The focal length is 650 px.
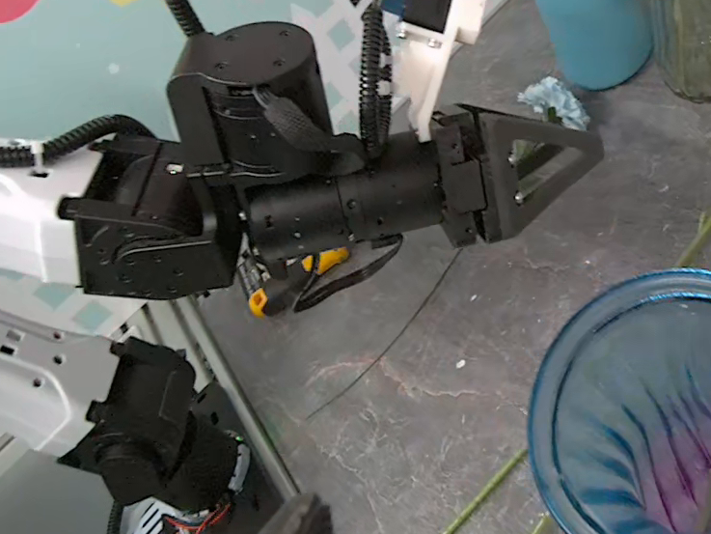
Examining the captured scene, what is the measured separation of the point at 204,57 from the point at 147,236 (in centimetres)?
9.7

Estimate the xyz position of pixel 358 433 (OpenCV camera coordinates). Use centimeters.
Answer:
(0.9, 12.5, 57.2)

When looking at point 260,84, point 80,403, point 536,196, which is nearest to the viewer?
point 260,84

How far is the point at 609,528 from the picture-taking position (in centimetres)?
20.9

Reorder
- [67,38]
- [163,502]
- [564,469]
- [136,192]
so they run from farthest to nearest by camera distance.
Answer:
[67,38] > [163,502] > [136,192] > [564,469]

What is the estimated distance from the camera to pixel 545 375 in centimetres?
24.0

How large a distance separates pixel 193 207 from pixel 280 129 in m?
0.076

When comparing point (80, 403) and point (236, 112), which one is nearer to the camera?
point (236, 112)

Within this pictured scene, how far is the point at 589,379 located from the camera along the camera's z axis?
0.243 m

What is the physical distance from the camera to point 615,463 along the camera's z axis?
238mm

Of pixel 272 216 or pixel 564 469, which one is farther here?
pixel 272 216

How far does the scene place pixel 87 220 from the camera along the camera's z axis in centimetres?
37.9

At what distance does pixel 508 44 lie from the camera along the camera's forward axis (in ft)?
2.528

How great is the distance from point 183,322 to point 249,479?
0.244 m

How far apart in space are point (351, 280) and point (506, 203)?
0.333m

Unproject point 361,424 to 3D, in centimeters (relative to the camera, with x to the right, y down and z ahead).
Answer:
(1.1, 11.9, 57.6)

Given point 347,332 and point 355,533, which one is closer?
point 355,533

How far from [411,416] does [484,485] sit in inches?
3.57

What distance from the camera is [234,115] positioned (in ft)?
1.110

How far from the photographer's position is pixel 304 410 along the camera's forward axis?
62.1cm

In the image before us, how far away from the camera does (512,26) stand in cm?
78.9

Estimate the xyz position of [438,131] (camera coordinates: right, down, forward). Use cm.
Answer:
(4.8, -7.2, 36.3)

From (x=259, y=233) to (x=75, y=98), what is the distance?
0.451 m
